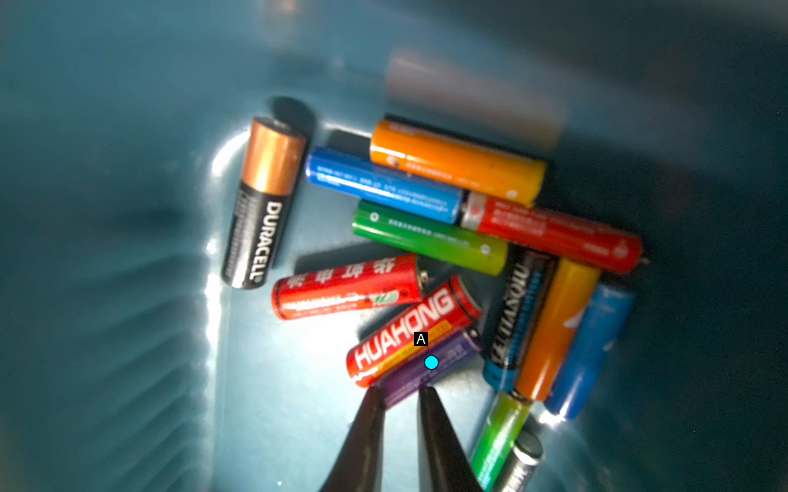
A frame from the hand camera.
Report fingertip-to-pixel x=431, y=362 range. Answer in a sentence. Distance is 2.4 cm.
